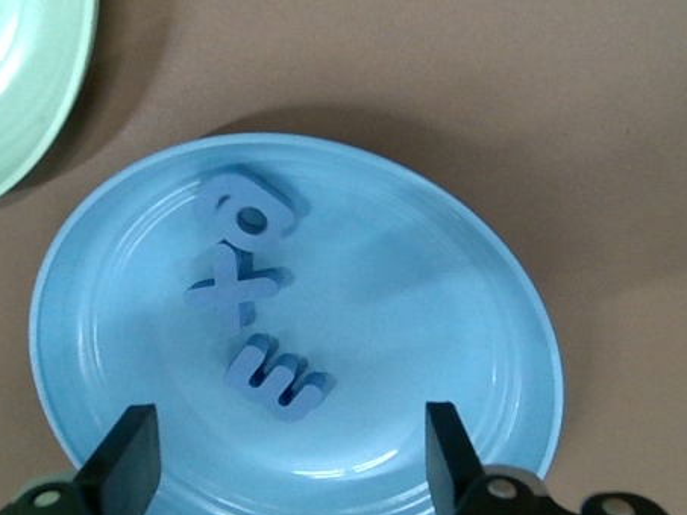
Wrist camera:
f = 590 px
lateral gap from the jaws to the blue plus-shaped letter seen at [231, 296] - left 2.6cm
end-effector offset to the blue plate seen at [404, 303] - right 3.8cm, up 1.8cm and forward 5.5cm
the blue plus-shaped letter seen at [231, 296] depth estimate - 22.3cm
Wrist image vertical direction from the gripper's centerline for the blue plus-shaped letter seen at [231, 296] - up
